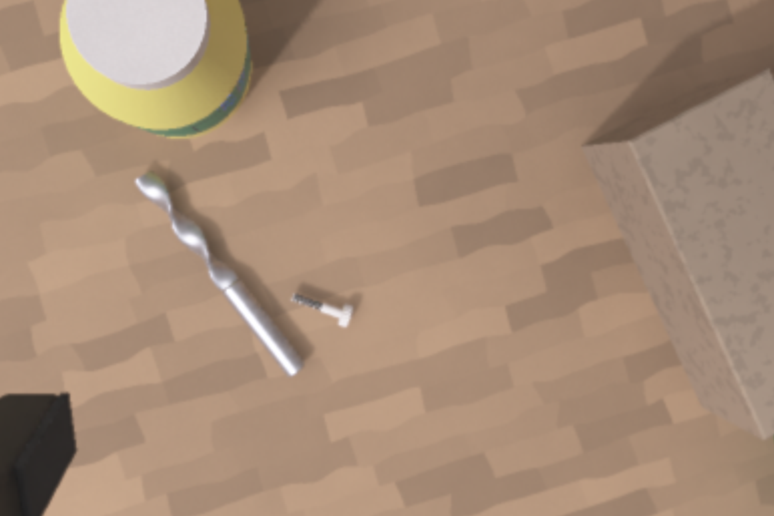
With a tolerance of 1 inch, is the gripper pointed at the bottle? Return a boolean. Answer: False
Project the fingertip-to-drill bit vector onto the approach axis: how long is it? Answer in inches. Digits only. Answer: 6.6
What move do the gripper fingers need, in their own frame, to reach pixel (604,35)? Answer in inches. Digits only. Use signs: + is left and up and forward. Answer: [-2.8, 1.2, 7.9]
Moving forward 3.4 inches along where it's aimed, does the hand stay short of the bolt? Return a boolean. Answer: True
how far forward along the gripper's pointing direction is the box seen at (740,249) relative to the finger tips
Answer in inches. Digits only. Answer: 5.7
